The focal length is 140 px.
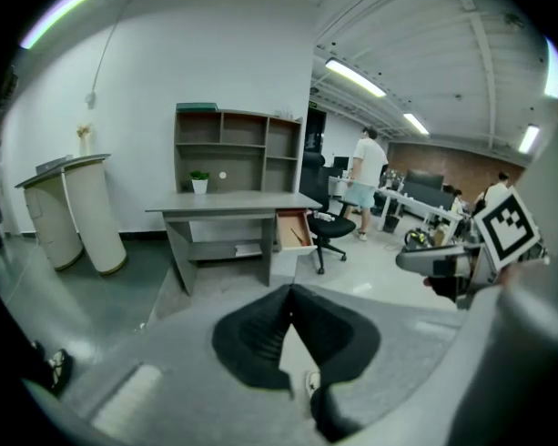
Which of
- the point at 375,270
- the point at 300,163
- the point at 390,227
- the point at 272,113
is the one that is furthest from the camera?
the point at 390,227

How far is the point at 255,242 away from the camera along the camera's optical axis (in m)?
1.147

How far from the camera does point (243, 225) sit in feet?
3.880

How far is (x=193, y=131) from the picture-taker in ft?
2.565

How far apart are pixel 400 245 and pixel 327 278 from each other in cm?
162.4

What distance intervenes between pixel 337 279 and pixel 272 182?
1068 mm

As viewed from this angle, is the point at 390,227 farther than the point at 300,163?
Yes

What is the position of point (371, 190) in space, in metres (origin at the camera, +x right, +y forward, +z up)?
(1.274, 1.627, 0.439)

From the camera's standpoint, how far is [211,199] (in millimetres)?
770

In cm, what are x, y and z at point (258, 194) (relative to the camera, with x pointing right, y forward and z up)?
(-14.6, 97.7, 20.8)

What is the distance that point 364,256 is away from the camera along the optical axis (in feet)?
4.990

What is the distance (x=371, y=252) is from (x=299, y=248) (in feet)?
4.783

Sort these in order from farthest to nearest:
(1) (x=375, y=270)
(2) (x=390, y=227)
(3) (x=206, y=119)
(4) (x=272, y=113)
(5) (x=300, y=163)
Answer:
1. (2) (x=390, y=227)
2. (1) (x=375, y=270)
3. (5) (x=300, y=163)
4. (4) (x=272, y=113)
5. (3) (x=206, y=119)

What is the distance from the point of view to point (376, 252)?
1.601 metres

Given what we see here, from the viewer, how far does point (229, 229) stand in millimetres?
1164

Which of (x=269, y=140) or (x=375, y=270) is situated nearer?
(x=269, y=140)

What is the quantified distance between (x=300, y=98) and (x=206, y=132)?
786 millimetres

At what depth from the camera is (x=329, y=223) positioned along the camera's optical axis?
4.203ft

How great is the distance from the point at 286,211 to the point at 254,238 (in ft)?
1.796

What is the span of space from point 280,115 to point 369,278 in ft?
5.468

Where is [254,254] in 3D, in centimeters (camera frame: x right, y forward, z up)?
(-19.1, 104.7, -24.4)

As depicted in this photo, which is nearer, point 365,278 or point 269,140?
point 269,140

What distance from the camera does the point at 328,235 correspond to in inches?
44.18
